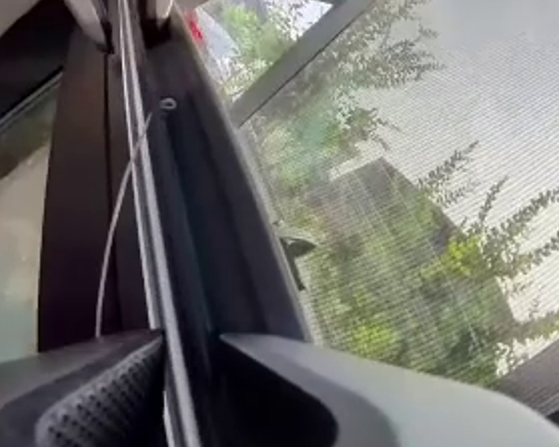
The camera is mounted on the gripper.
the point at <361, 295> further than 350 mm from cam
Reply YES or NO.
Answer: YES
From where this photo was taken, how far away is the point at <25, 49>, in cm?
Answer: 32.7 cm
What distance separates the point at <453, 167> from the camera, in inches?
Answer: 16.4 in
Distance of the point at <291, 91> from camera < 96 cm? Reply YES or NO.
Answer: YES
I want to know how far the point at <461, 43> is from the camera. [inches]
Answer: 16.3 in
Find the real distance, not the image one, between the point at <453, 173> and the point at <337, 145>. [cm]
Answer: 18.8 cm
